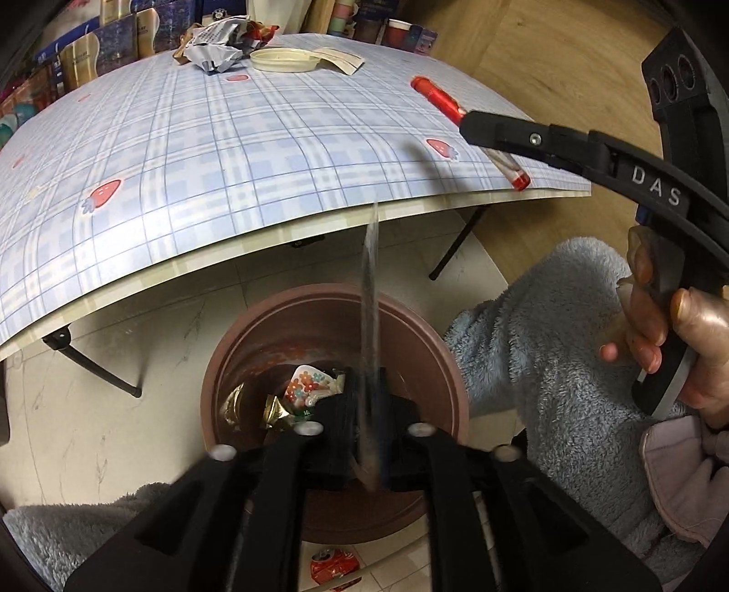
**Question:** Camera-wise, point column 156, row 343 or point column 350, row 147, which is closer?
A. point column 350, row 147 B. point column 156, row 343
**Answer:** A

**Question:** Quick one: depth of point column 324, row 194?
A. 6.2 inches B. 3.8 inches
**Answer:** A

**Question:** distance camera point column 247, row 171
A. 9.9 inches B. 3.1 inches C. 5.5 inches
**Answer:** C

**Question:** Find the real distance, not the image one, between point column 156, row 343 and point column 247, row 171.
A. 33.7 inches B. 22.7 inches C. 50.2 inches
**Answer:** B

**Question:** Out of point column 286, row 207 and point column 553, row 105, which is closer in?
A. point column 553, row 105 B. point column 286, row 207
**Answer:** B

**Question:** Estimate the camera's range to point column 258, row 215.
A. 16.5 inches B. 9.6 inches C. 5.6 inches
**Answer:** C

